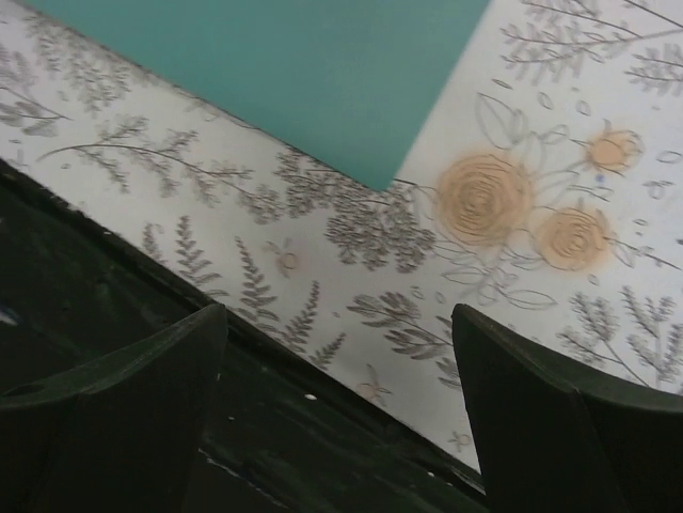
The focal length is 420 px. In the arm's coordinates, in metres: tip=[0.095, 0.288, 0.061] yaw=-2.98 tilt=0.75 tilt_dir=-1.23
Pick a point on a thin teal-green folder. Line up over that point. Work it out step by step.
Thin teal-green folder: pixel (343, 79)
Where the gripper would land: (356, 288)
Gap right in the picture ≈ -0.006 m
Gap up in the picture ≈ 0.092 m
Picture right, in the arm's axes = (cos(yaw), sin(yaw)) = (cos(-2.98), sin(-2.98)) = (-0.987, -0.161)
Picture up, in the arm's axes = (-sin(yaw), cos(yaw)) = (0.161, -0.987)
Move = gap right × picture right + gap up × picture up = -0.006 × (-0.987, -0.161) + 0.092 × (0.161, -0.987) = (0.021, -0.090) m
New position = tip + move = (0.095, 0.288) + (0.021, -0.090) = (0.116, 0.198) m
Length of the move = √(0.021² + (-0.090)²) = 0.092 m
Lined up before the move (within 0.02 m)? 0.092 ≥ 0.02, so no
